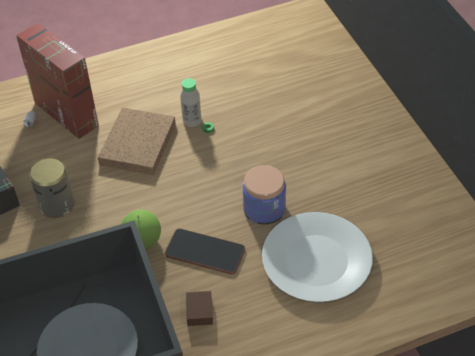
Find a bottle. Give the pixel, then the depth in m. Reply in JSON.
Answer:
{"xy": [190, 103], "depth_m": 1.964}

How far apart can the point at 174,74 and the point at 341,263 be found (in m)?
0.659

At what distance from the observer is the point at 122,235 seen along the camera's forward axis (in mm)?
1700

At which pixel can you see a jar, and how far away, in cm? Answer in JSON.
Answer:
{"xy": [264, 194], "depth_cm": 176.2}

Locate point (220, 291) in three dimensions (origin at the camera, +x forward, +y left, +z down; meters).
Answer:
(1.729, 0.032, 0.219)

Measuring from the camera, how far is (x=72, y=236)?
1.826 m

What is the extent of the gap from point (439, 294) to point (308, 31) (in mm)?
803

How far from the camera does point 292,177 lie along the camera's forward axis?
191.3cm

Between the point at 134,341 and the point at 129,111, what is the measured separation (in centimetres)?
59.1

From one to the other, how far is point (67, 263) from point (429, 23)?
85.6 centimetres

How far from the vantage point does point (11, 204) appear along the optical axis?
1.865 m

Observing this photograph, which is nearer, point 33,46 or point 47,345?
point 47,345

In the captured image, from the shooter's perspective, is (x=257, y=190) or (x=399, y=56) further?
(x=399, y=56)

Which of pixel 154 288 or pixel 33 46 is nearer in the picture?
pixel 154 288

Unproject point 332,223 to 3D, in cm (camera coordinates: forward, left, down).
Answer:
(181.1, -19.0, 9.2)

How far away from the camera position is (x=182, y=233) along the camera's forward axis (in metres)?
1.814

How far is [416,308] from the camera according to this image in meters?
1.693

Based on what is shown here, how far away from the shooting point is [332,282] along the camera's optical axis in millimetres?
1731

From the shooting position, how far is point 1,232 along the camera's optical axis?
72.37 inches
